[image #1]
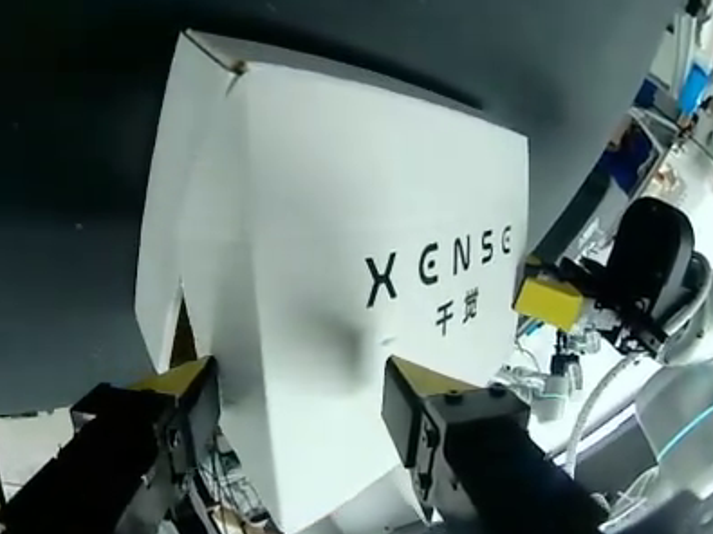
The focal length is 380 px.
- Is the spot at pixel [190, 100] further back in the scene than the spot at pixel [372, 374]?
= no
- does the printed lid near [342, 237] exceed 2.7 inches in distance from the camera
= yes
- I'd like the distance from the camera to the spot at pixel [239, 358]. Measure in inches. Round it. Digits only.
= 4
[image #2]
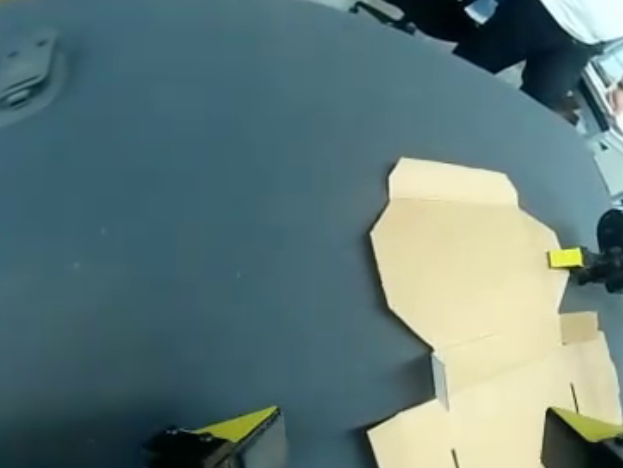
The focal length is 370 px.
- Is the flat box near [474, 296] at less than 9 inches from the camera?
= no
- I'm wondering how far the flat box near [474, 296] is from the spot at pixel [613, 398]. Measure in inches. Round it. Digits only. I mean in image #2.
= 13
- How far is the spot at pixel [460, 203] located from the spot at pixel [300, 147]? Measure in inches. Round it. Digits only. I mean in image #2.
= 7
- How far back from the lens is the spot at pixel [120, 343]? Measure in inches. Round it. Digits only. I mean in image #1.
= 7
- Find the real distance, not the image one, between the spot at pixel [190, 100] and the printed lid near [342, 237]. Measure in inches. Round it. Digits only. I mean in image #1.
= 2
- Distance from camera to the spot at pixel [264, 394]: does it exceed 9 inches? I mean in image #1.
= no
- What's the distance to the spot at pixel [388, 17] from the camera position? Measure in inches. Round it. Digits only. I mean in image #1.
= 5
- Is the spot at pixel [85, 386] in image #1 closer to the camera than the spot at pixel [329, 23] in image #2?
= yes
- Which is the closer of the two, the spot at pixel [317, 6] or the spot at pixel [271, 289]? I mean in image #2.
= spot at pixel [271, 289]
